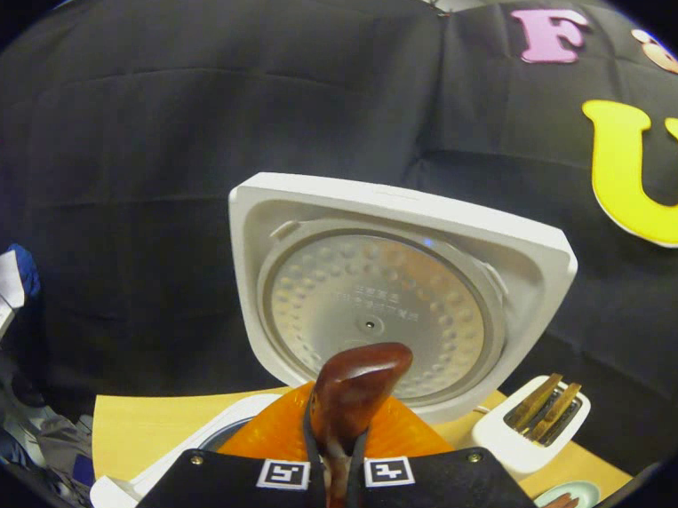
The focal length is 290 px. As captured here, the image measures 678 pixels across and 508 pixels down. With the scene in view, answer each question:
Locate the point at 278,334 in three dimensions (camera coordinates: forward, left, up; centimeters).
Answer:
(22.3, 5.0, -7.6)

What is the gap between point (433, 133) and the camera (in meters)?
0.690

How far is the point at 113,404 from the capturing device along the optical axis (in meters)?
0.307

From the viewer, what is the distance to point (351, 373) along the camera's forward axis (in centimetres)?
8.1

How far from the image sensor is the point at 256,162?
77.7cm

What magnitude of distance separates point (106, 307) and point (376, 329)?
3.074 ft

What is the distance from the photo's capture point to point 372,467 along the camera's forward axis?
6.2 centimetres

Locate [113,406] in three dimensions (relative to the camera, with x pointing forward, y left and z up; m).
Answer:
(0.304, 0.395, -0.298)

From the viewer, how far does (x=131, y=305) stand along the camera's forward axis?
719 millimetres

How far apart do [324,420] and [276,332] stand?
0.145 meters

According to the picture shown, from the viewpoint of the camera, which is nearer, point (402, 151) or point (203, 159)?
point (203, 159)

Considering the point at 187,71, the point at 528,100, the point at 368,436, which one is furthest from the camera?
the point at 187,71

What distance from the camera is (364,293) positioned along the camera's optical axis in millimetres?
181

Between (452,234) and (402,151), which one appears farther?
(402,151)

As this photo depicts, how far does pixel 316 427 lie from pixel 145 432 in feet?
1.414

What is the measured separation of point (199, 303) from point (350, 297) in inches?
31.27

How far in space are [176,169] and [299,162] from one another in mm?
374

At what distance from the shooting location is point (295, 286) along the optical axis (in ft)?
0.653

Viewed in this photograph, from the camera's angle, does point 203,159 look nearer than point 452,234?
No

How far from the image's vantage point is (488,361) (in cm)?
16.2

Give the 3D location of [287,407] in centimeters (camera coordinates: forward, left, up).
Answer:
(10.8, 2.3, -7.7)

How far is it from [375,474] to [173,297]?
903 mm

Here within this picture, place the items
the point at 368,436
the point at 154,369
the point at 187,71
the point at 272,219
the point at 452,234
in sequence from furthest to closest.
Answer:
the point at 154,369, the point at 187,71, the point at 272,219, the point at 452,234, the point at 368,436
